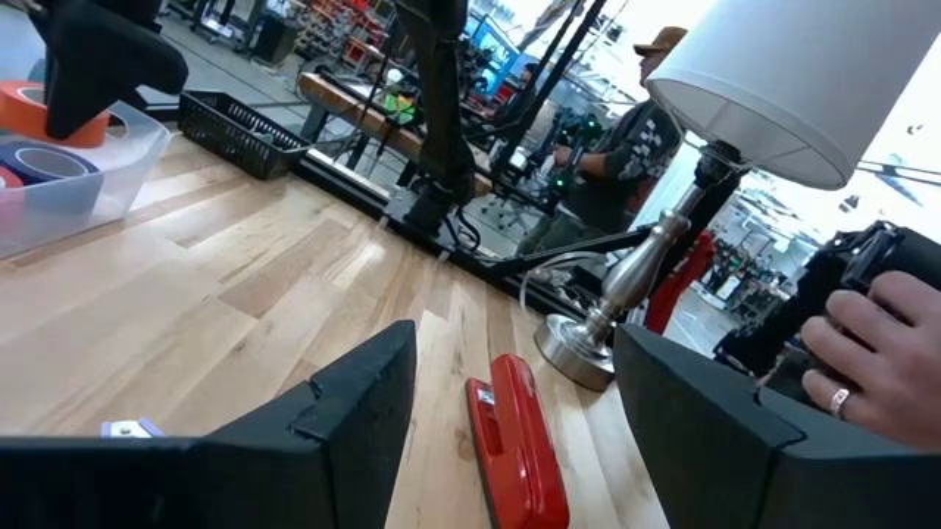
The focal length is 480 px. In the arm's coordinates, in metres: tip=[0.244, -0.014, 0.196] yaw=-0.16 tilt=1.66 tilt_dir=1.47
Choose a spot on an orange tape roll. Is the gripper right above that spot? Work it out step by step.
Orange tape roll: at (24, 110)
Going straight down, the gripper lands: below the image
Gap right in the image ≈ -0.314 m
Gap up in the image ≈ 0.238 m
Image right, in the arm's axes = (cos(yaw), sin(yaw)) = (cos(-0.16), sin(-0.16)) = (0.987, -0.159)
Image up, in the arm's axes = (-sin(yaw), cos(yaw)) = (0.159, 0.987)
Move = gap right × image right + gap up × image up = -0.314 × (0.987, -0.159) + 0.238 × (0.159, 0.987) = (-0.272, 0.285) m
Goal = tip + move = (0.244, -0.014) + (-0.272, 0.285) = (-0.028, 0.271) m
Length of the move = √((-0.272)² + 0.285²) = 0.394 m
Lined up (within 0.02 m)? 0.394 ≥ 0.02, so no
